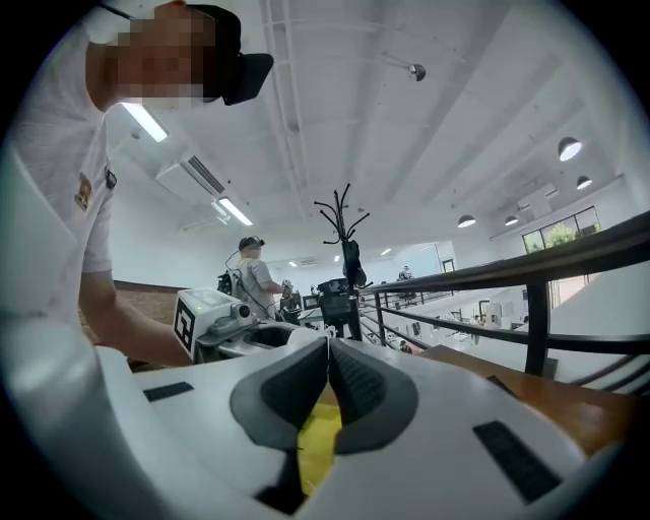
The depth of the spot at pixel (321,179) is 3.91 m.
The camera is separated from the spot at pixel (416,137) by 2.78 m.
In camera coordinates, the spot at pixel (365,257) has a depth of 6.28 m.
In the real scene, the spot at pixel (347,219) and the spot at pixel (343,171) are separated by 1.88 m, point to point.
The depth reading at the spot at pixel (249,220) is 3.95 m.
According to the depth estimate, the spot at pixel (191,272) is 3.56 m from the camera.
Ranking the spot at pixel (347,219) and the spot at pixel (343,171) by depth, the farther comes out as the spot at pixel (347,219).
